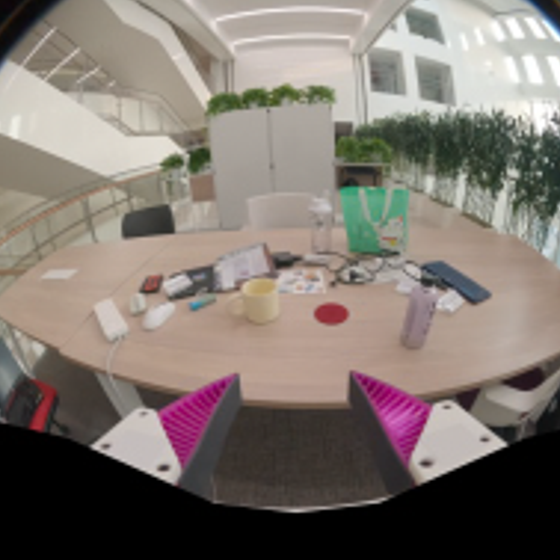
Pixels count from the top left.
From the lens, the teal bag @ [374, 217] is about 909 mm away.
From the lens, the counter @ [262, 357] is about 551 mm away.
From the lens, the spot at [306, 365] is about 519 mm away.
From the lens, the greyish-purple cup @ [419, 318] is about 477 mm away.
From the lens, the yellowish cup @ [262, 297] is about 620 mm away.
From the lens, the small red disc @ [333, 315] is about 662 mm away.
